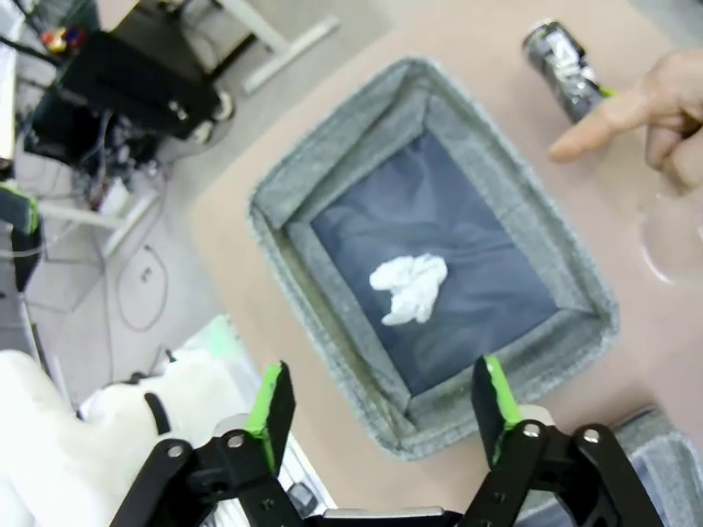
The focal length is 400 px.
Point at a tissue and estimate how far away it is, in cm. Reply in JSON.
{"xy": [408, 288], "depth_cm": 35.5}
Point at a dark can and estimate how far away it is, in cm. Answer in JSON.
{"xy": [561, 64], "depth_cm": 29.5}
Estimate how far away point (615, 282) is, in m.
0.311
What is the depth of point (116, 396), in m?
0.415
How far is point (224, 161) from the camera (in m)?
1.638
